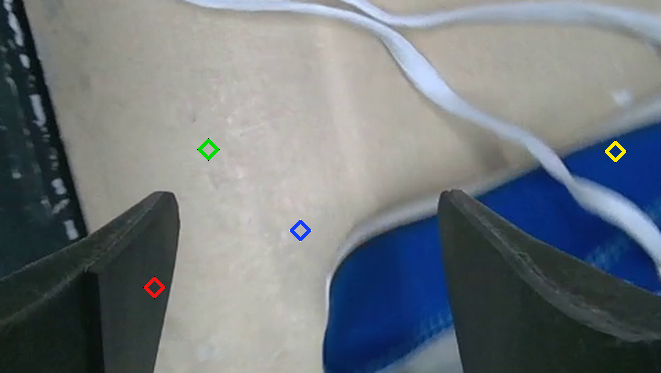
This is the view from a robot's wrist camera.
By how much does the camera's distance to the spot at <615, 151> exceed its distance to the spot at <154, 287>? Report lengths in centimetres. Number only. 7.5
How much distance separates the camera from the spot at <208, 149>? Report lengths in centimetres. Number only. 25.5
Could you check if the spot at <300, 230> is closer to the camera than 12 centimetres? no
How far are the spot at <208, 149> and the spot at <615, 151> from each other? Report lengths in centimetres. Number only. 15.6
